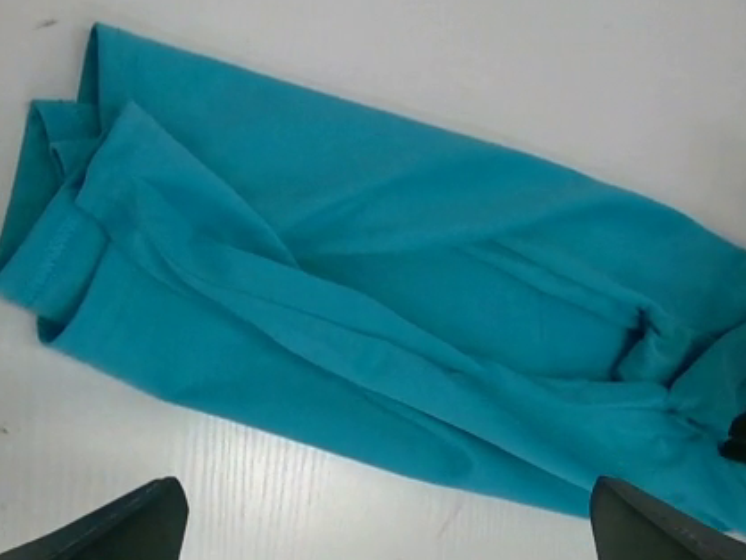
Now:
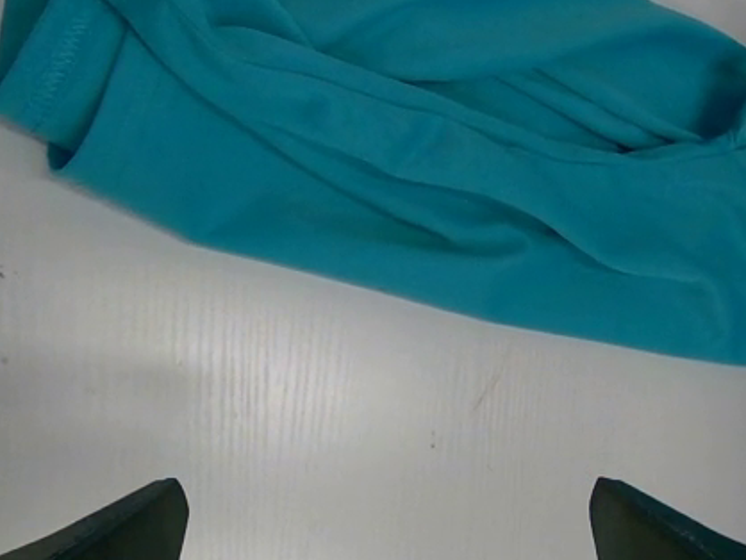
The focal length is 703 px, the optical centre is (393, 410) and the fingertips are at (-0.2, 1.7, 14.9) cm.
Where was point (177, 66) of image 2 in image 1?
[152, 270]
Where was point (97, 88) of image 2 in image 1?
[84, 278]
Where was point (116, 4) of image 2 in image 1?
[100, 220]
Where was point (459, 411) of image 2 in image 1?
[423, 540]
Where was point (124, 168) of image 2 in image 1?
[105, 341]
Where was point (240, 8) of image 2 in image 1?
[213, 218]
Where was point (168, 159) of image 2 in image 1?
[146, 333]
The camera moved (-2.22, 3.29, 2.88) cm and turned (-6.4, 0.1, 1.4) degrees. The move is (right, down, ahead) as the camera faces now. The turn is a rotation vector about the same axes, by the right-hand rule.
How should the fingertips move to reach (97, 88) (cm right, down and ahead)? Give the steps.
Same point in image 1: (84, 278)
Lens distortion: small
Without the rotation = (84, 278) rotated by (6.4, -0.1, -1.4) degrees = (70, 202)
Parallax in y = 202 - 88 = 114 px
Pixels from centre = 202 - 410 = -208 px
Depth = (focal length × move down - pixels from centre × move ahead) / parallax = (703 × 3.29 - (-208) × 2.88) / 114 = (2312.87 - (-599.04)) / 114 = 2911.91 / 114 = 25.5 cm
Right of the camera ≈ -10.9 cm
Down from the camera ≈ -11.8 cm
From the fingertips = (right, down, depth) - fingertips = (-10.9, -11.8, 25.5) - (-0.2, 1.7, 14.9) = (-10.7, -13.5, 10.6) cm
Between the fingers? no
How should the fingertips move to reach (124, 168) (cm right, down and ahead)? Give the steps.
Same point in image 1: (105, 341)
Lens distortion: small
Without the rotation = (105, 341) rotated by (6.4, -0.1, -1.4) degrees = (96, 268)
Parallax in y = 268 - 168 = 100 px
Pixels from centre = 268 - 410 = -142 px
Depth = (focal length × move down - pixels from centre × move ahead) / parallax = (703 × 3.29 - (-142) × 2.88) / 100 = (2312.87 - (-408.96)) / 100 = 2721.83 / 100 = 27.2 cm
Right of the camera ≈ -10.5 cm
Down from the camera ≈ -9.5 cm
From the fingertips = (right, down, depth) - fingertips = (-10.5, -9.5, 27.2) - (-0.2, 1.7, 14.9) = (-10.3, -11.2, 12.3) cm
Between the fingers? no
